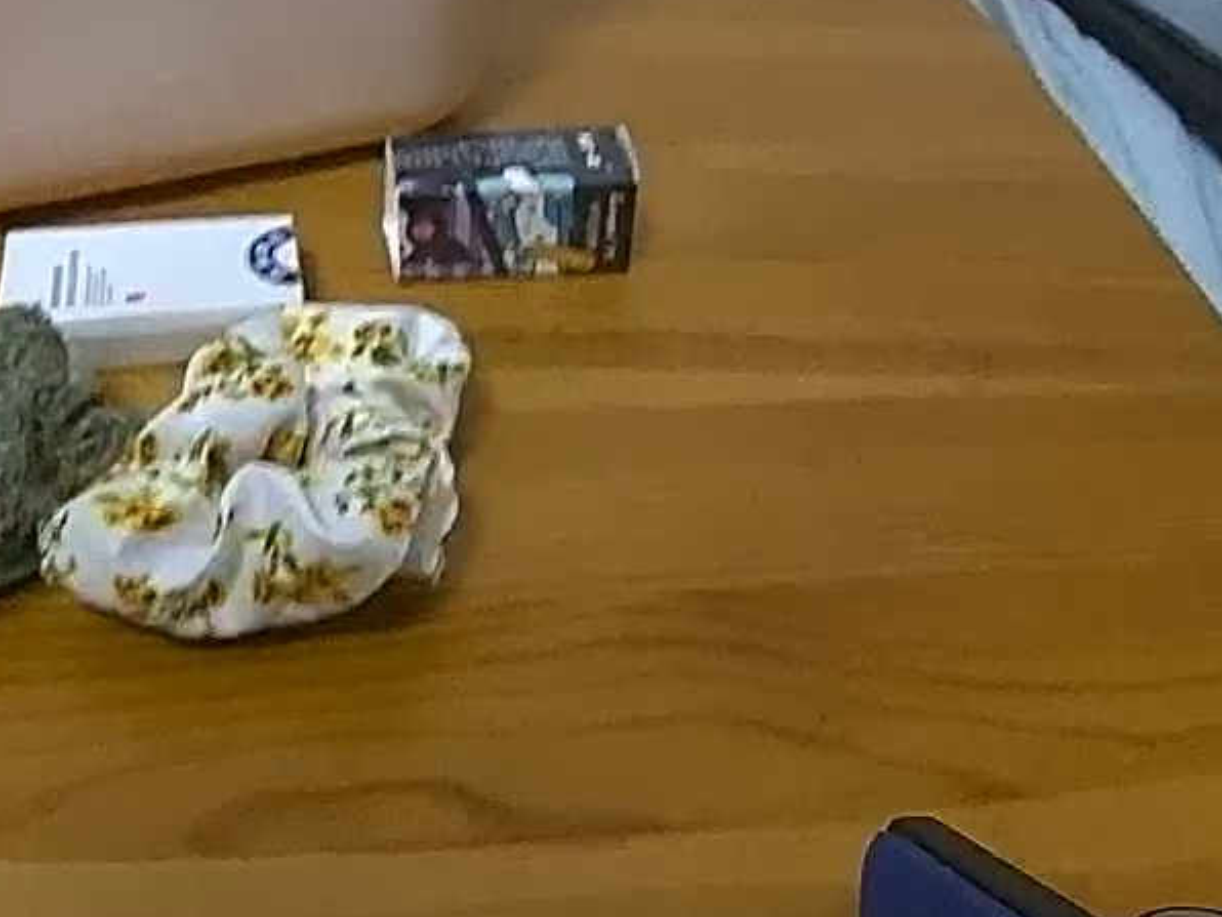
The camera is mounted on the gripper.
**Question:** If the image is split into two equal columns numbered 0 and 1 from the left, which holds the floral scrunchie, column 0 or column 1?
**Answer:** column 0

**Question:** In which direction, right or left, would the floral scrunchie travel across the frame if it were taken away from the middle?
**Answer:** left

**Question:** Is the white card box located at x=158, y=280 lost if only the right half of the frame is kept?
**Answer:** yes

